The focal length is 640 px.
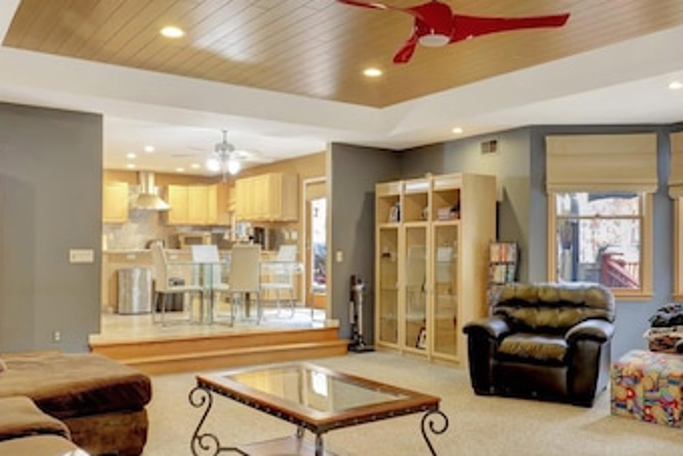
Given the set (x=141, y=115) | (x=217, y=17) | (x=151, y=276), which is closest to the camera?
(x=217, y=17)

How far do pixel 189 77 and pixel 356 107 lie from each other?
1.96 metres

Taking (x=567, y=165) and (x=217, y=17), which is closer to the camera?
(x=217, y=17)

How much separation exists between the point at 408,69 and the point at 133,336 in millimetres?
3841

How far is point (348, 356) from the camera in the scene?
7.55 meters

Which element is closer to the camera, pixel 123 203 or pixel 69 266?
pixel 69 266

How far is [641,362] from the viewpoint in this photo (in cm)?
465

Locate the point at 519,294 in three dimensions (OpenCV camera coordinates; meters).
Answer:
(1.64, 0.61, 5.77)

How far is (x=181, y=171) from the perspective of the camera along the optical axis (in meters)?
11.4

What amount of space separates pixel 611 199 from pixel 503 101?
1811mm

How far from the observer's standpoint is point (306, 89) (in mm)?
6160

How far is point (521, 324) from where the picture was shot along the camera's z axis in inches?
222

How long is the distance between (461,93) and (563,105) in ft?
3.32

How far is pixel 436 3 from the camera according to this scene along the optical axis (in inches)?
137

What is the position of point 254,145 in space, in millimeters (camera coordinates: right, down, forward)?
(-1208, -1147, 9216)

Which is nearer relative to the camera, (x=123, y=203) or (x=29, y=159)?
(x=29, y=159)

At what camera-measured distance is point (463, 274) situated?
679cm

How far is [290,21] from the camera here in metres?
4.21

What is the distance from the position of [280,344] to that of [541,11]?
4624 millimetres

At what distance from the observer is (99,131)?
21.6 ft

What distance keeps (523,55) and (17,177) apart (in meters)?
4.66

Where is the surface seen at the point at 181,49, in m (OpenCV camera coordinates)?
(-1.17, -1.31, 4.91)

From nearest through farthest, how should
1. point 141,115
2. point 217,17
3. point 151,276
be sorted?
point 217,17, point 141,115, point 151,276
